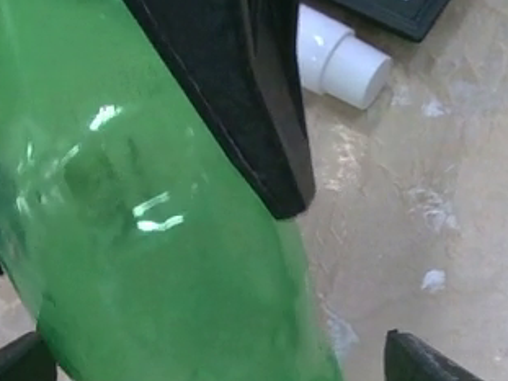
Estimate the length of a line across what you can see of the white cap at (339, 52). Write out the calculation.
Physical size ≈ 2.9 cm
Opposite edges: (321, 92), (351, 29)
Apparent size = √((351 - 321)² + (92 - 29)²) = 70 px
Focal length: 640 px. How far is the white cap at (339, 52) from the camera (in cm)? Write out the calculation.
Depth = focal length · physical size / apparent size = 640 · 2.9 / 70 = 26.5 cm
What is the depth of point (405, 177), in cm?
27.7
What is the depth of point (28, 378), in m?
0.127
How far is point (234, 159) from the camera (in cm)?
10.4
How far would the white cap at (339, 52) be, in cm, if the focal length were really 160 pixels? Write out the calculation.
Depth = focal length · physical size / apparent size = 160 · 2.9 / 70 = 6.6 cm
